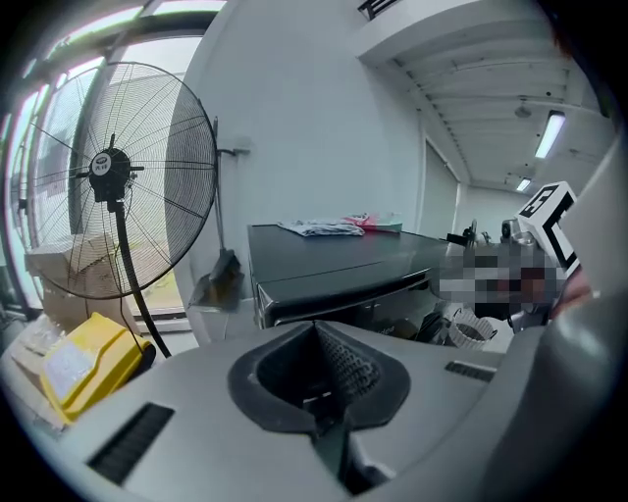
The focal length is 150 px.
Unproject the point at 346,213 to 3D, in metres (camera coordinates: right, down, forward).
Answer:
(0.267, -0.269, 1.115)

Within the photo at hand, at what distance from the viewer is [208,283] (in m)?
0.630

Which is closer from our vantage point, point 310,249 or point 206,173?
point 310,249

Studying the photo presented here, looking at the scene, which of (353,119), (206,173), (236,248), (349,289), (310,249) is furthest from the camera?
(353,119)

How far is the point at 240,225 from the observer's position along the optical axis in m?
0.750

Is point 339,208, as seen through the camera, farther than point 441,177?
No

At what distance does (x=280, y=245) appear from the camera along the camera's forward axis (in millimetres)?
267

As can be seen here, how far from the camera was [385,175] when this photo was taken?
127.1cm

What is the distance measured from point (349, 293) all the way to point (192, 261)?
818 millimetres

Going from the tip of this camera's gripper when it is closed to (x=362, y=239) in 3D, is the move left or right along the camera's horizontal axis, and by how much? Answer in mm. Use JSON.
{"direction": "right", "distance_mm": 121}

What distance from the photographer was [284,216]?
0.866 m

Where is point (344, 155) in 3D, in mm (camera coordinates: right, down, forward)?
(241, -685, 981)

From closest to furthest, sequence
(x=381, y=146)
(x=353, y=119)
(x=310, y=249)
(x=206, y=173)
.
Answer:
(x=310, y=249)
(x=206, y=173)
(x=353, y=119)
(x=381, y=146)

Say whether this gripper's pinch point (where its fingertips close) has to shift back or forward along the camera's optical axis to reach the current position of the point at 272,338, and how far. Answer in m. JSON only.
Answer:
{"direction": "back", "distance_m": 0.030}

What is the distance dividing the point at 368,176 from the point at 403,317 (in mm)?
1265

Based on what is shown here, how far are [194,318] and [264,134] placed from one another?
109.3cm

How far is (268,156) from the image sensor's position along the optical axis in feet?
2.395

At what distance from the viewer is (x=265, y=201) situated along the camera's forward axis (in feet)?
2.589

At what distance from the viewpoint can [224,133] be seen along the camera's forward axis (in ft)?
1.900

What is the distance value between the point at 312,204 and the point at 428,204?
2.421m

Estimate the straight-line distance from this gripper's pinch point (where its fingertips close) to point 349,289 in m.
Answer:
0.042

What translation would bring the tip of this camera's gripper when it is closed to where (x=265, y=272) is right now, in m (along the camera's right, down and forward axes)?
(-0.058, -0.027, 0.045)

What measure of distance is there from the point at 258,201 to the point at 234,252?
0.307 m

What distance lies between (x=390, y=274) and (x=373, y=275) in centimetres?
2.3

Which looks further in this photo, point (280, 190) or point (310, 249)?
point (280, 190)

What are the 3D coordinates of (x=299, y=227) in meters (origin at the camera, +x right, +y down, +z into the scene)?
(-0.034, -0.054, 0.398)

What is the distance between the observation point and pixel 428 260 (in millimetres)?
217
